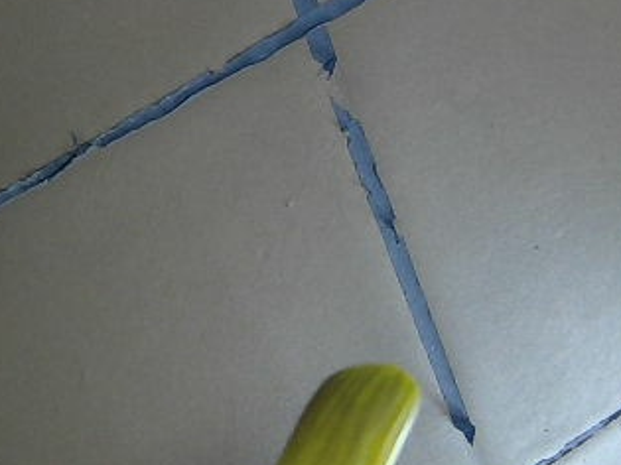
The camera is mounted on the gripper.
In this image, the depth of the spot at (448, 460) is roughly 59.9 cm.
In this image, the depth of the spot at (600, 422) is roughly 65.6 cm.
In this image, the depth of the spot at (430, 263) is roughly 49.5 cm.
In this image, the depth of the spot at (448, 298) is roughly 51.7 cm.
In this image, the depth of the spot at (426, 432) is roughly 57.3 cm.
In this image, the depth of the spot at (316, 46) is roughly 38.9 cm.
